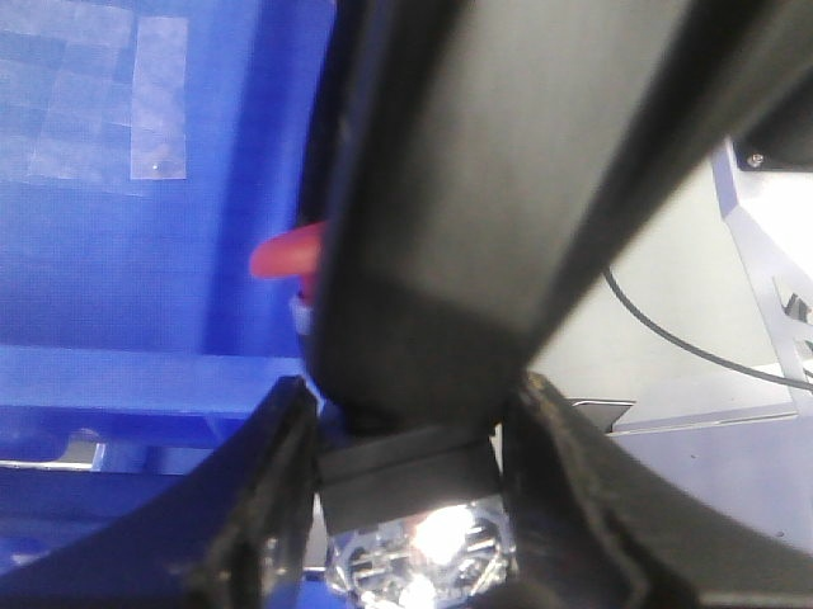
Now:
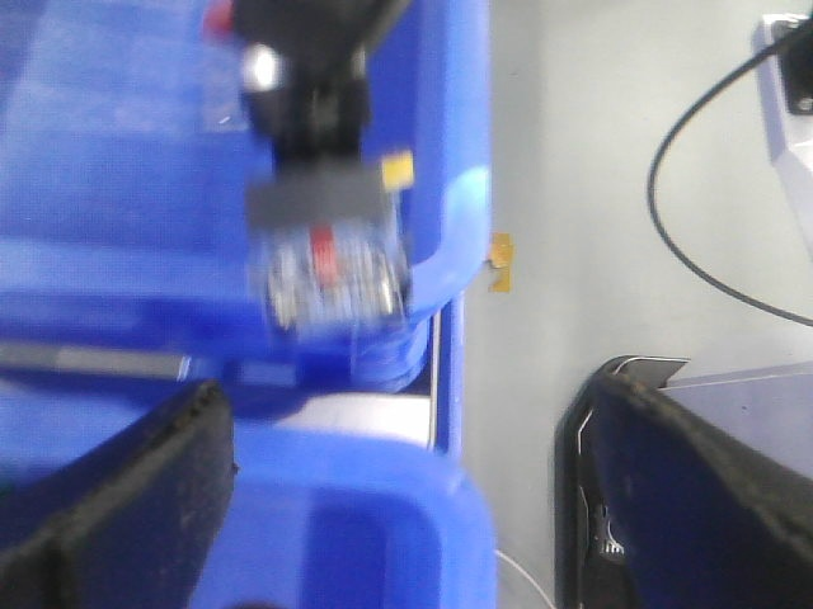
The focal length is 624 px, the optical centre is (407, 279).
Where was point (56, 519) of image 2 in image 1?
on the gripper
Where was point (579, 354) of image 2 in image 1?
hidden
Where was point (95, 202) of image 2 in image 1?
[1, 259]
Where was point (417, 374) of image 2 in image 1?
hidden
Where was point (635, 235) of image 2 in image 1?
hidden
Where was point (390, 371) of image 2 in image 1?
hidden
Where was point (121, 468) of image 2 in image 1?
on the gripper
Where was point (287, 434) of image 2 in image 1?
hidden
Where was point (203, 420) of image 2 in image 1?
on the gripper
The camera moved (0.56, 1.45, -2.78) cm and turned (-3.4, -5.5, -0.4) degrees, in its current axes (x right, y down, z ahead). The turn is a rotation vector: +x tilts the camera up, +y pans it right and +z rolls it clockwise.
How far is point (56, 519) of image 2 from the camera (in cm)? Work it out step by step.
Same point in image 1: it moves with the camera, so can't triangulate
Estimated depth ≈ 6.6 cm
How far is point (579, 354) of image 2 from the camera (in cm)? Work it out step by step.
Same point in image 1: hidden, so can't triangulate
Estimated depth ≈ 118.0 cm
